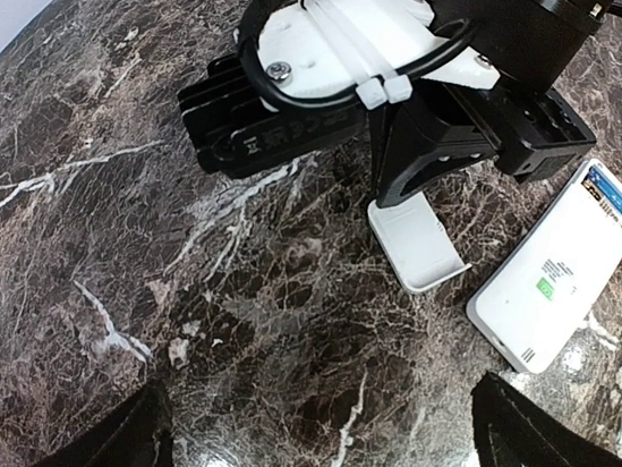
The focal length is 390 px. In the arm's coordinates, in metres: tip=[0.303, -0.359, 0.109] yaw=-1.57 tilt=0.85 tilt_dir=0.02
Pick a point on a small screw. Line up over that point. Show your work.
Small screw: pixel (280, 70)
Where the gripper would land: (327, 385)
Offset right in the picture: about -0.009 m
Offset up in the picture: about 0.080 m
Picture right, in the arm's axes = (cos(yaw), sin(yaw)) = (cos(-1.57), sin(-1.57)) = (0.001, -1.000)
Picture up, in the arm's axes = (-sin(yaw), cos(yaw)) = (1.000, 0.001)
Move = offset right * picture right + offset up * picture up = -0.009 * (0.001, -1.000) + 0.080 * (1.000, 0.001) = (0.080, 0.009) m
New position = tip + move = (0.303, -0.359) + (0.080, 0.009) = (0.383, -0.350) m
Length of the move = sqrt(0.080^2 + 0.009^2) = 0.081 m
Lined up before moving (within 0.02 m)? 0.081 >= 0.02, so no
